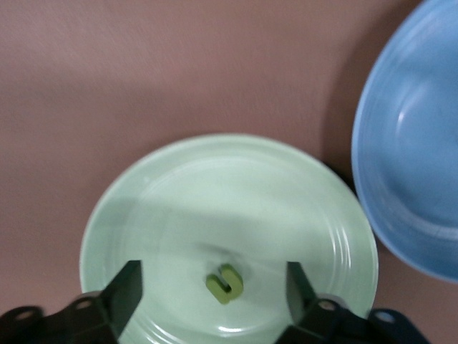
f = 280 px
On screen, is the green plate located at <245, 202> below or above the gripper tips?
above

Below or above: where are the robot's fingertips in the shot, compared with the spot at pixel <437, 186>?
below

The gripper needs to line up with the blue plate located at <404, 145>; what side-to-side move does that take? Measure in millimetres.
right 127

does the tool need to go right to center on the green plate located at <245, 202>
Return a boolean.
true

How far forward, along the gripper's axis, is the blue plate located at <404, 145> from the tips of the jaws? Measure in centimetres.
2.8

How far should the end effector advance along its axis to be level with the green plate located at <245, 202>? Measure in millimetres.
34

